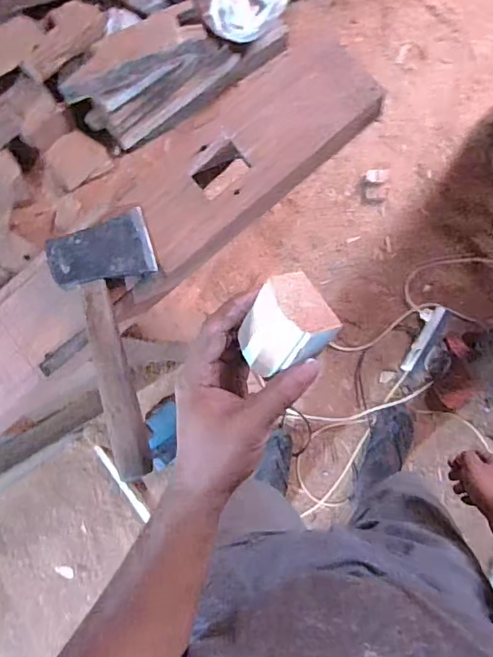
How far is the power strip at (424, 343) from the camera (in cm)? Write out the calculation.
Edge pixels: (446, 308), (408, 372)
Actual span: about 20.2 cm
Span in the image = sqrt((446 - 408)^2 + (372 - 308)^2) = 74 px
Focal length: about 500 px
Depth = focal length * actual span / span in the image = 500 * 20.2 / 74 = 136.5 cm
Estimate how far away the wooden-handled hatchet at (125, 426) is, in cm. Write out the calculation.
Edge pixels: (70, 233), (150, 472)
Actual span: about 26.5 cm
Span in the image = sqrt((150 - 70)^2 + (472 - 233)^2) = 252 px
Depth = focal length * actual span / span in the image = 500 * 26.5 / 252 = 52.6 cm
